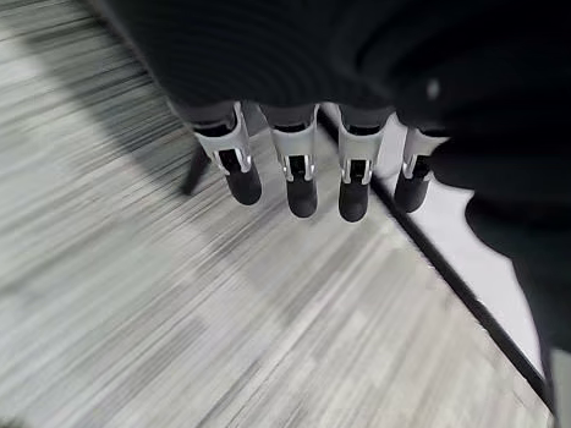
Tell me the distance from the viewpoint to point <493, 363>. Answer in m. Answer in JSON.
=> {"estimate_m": 0.975}
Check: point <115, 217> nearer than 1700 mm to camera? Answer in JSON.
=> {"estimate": true}
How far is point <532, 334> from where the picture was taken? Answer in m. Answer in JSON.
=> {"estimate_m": 0.911}
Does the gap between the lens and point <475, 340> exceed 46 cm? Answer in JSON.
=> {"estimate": true}
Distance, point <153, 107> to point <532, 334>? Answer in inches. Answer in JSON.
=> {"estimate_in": 40.9}
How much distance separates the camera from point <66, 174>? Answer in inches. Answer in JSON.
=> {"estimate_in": 26.9}
